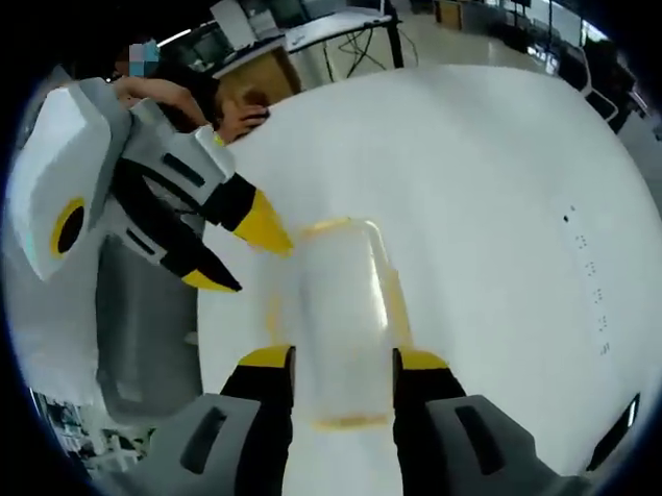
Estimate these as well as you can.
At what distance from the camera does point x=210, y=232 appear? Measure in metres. 0.358
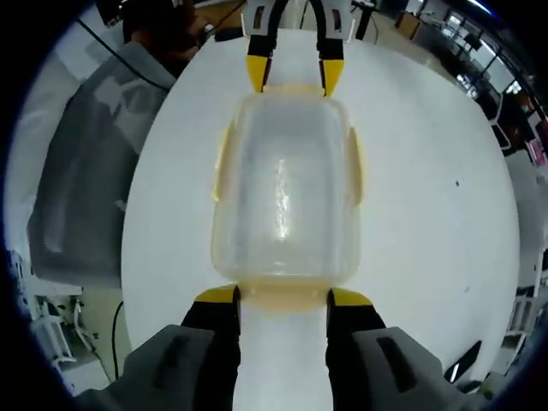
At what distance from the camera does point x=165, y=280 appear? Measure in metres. 0.186
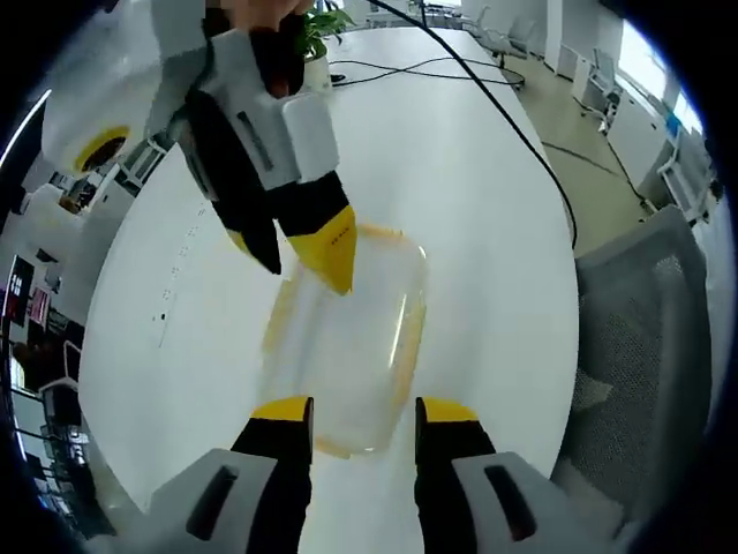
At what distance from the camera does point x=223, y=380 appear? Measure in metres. 0.247
